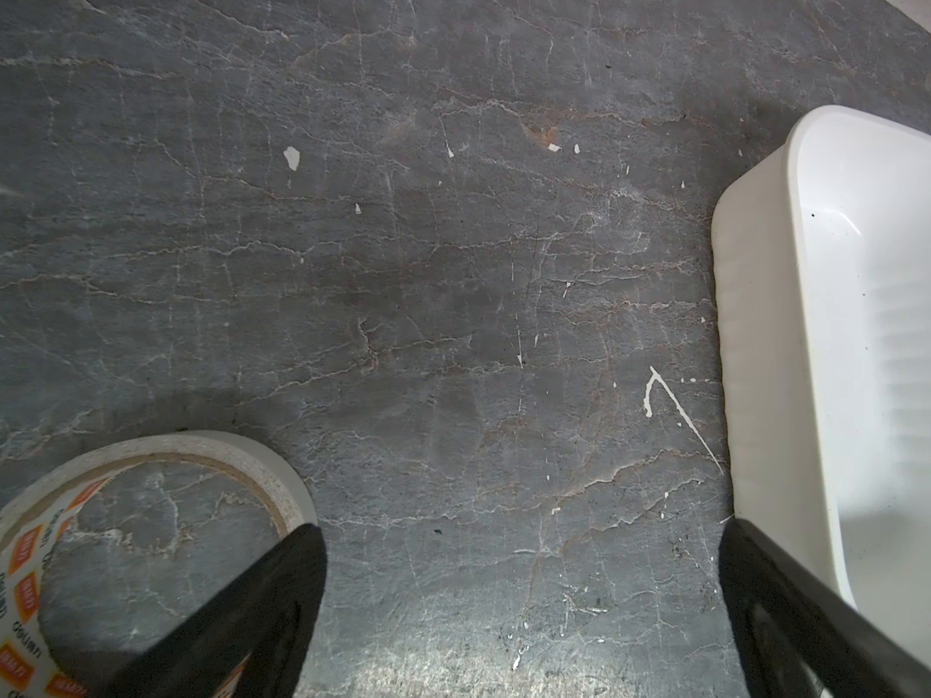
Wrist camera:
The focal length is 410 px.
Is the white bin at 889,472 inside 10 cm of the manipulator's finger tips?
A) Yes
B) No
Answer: B)
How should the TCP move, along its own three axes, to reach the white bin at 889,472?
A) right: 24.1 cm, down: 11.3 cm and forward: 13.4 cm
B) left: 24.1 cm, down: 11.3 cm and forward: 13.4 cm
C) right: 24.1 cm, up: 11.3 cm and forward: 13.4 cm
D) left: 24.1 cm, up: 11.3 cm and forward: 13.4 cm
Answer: A)
